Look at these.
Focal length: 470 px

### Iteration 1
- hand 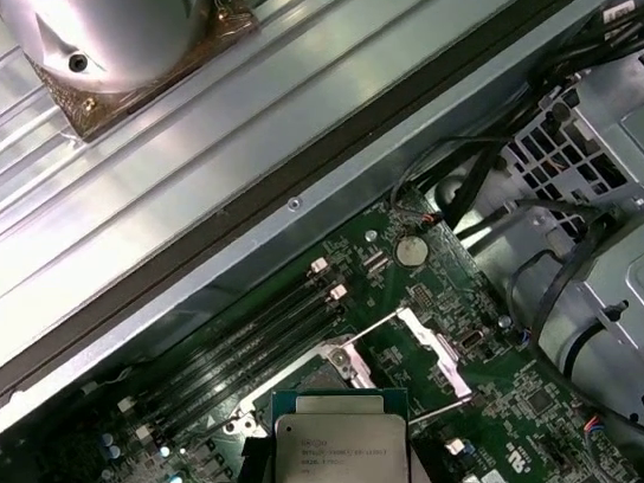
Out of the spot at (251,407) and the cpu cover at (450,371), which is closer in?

the cpu cover at (450,371)

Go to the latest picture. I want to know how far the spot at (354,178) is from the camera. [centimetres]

approx. 16.4 cm

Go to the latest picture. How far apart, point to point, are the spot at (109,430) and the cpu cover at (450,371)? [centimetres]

approx. 21.7 cm


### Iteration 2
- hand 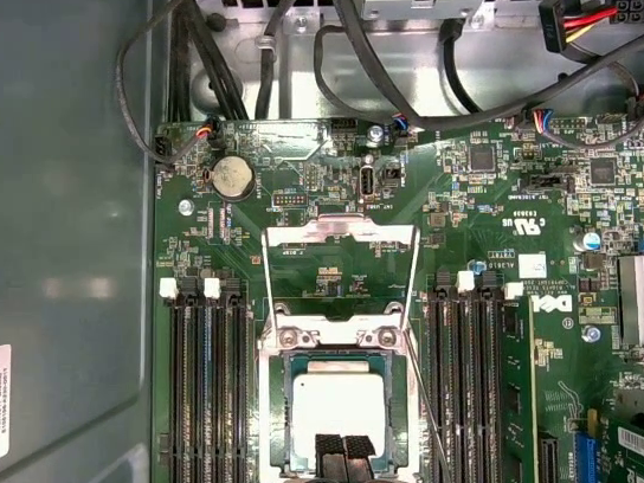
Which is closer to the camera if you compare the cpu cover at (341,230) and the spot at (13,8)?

the spot at (13,8)


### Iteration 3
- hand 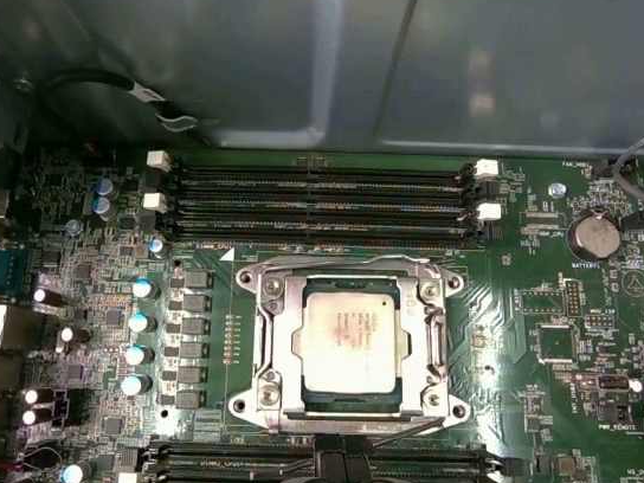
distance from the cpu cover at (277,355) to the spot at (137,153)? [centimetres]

approx. 11.9 cm

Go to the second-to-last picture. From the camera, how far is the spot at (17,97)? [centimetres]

approx. 13.0 cm

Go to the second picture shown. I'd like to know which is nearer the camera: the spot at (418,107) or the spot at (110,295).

the spot at (110,295)

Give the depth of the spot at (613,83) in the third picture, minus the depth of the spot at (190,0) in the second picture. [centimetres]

-6.3 cm

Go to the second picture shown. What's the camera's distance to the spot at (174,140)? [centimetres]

approx. 23.6 cm

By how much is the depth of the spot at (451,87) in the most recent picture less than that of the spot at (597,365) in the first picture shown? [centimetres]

12.9 cm

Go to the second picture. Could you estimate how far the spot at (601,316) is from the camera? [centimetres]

approx. 22.5 cm

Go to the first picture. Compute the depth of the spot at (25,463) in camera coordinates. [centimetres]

approx. 24.2 cm

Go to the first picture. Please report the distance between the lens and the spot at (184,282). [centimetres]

approx. 15.8 cm

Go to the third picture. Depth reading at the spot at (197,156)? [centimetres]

approx. 22.4 cm

